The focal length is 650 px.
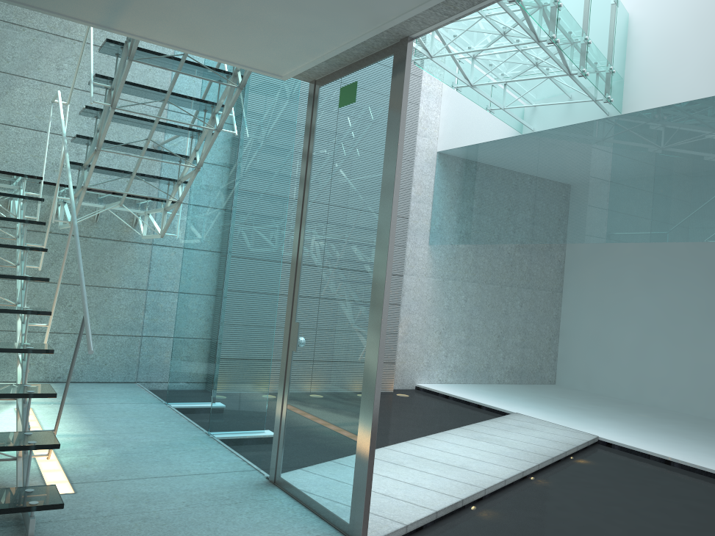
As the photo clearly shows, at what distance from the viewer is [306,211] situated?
10.7 ft

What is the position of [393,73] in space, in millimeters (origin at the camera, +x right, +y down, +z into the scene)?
(151, -815, 2708)

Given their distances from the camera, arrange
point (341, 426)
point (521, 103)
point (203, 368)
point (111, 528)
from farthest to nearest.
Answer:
point (521, 103) → point (203, 368) → point (341, 426) → point (111, 528)

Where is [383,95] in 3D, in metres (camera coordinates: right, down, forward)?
(0.11, -0.73, 2.76)

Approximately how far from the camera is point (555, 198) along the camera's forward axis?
588cm

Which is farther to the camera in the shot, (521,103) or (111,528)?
(521,103)

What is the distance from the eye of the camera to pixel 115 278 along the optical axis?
220 inches

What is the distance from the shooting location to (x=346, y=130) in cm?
300

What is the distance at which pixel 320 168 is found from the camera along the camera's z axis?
10.5ft

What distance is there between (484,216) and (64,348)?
4.10 meters

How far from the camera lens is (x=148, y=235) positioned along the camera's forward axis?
5.19 metres

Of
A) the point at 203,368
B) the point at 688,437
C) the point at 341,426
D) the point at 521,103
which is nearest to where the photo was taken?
the point at 341,426

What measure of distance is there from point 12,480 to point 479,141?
531 centimetres

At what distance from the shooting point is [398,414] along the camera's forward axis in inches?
225

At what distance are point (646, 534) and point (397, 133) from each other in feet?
7.55

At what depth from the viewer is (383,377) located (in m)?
6.87

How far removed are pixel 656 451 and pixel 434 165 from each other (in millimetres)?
3834

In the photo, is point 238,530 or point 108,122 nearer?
point 238,530

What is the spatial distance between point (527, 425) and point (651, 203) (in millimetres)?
2059

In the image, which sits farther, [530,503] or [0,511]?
[530,503]

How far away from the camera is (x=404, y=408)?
6042mm

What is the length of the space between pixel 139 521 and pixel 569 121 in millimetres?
4837

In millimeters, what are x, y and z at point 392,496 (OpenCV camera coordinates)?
(173, 1121, 3222)
